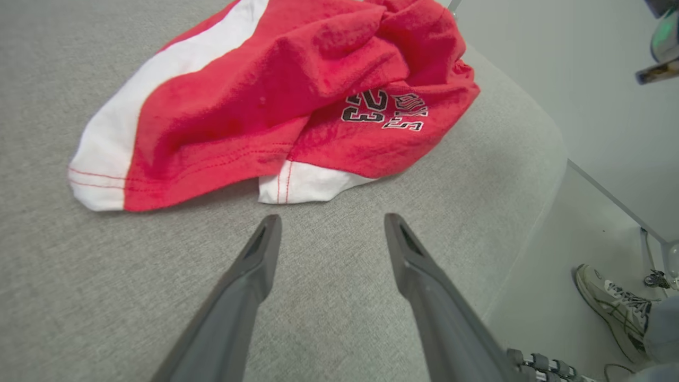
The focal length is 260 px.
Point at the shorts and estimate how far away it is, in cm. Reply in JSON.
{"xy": [276, 90], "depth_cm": 14.0}
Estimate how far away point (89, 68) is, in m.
0.165
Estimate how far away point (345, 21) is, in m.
0.146
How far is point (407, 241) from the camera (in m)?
0.090
